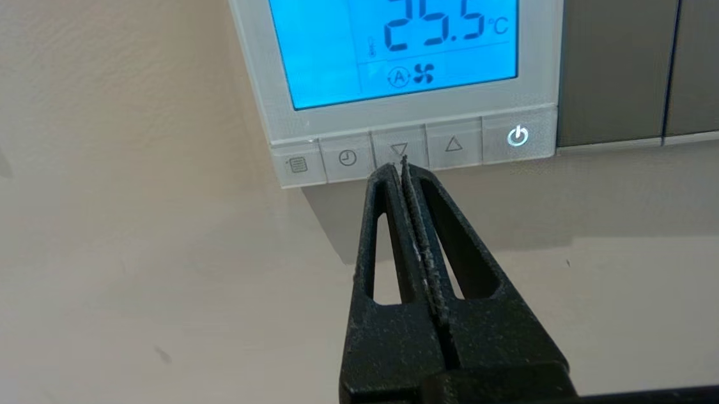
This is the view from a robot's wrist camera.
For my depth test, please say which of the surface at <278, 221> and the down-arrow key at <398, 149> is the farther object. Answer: surface at <278, 221>
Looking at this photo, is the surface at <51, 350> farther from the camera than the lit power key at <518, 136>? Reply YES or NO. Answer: YES
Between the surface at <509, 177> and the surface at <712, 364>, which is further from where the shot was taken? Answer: surface at <712, 364>
